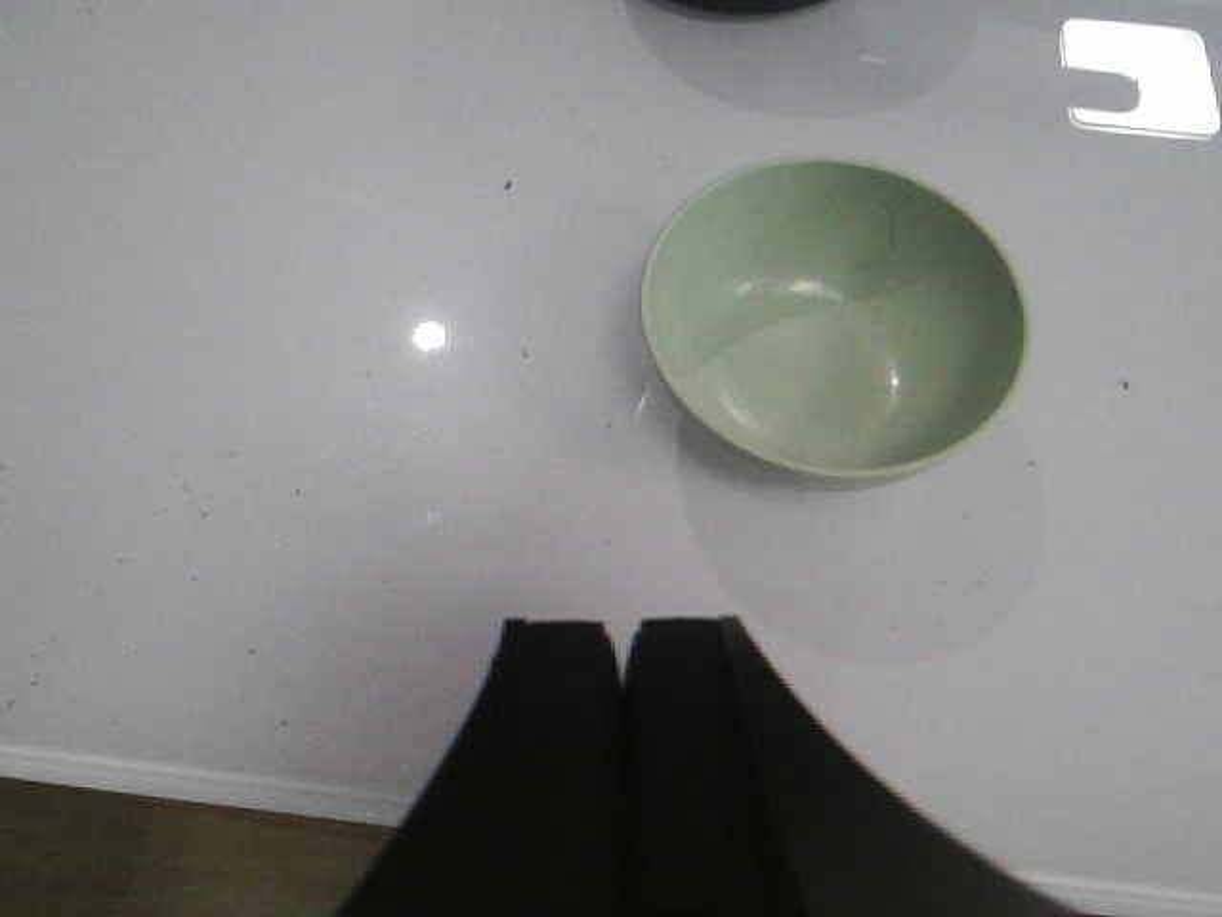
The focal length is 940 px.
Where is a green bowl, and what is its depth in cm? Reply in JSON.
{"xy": [833, 314], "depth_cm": 40.1}
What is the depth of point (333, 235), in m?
0.41
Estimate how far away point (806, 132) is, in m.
0.45
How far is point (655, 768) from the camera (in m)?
0.09
